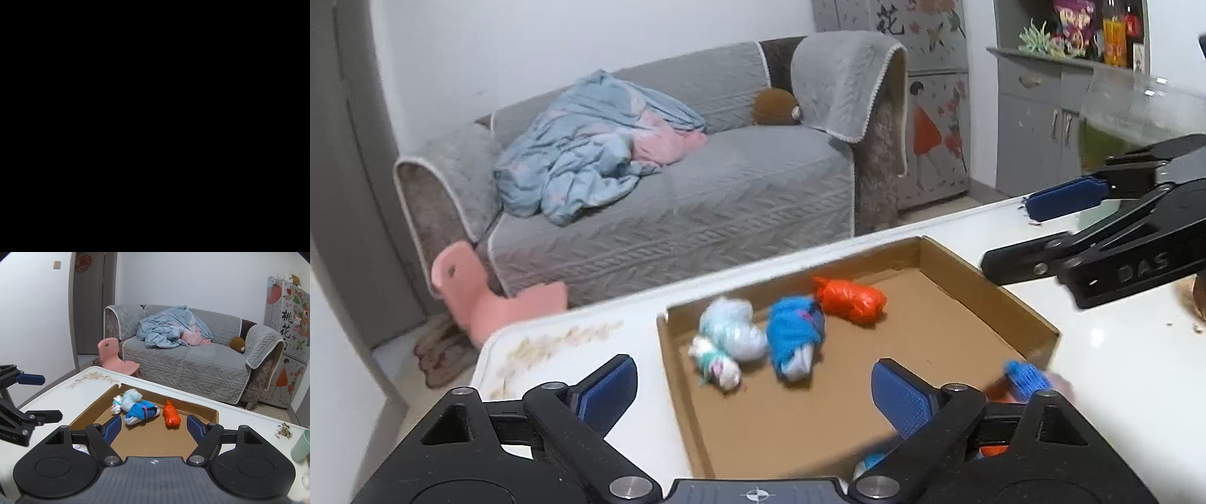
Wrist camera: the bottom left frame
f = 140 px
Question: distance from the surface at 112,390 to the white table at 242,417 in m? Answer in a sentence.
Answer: The distance from the surface at 112,390 to the white table at 242,417 is 0.43 meters.

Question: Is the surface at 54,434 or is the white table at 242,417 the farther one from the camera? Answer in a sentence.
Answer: From the camera's viewpoint, the farther of the surface at 54,434 and the white table at 242,417 is the white table at 242,417.

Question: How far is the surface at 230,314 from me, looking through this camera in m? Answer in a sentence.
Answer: The surface at 230,314 lies at roughly 1.34 meters from the camera.

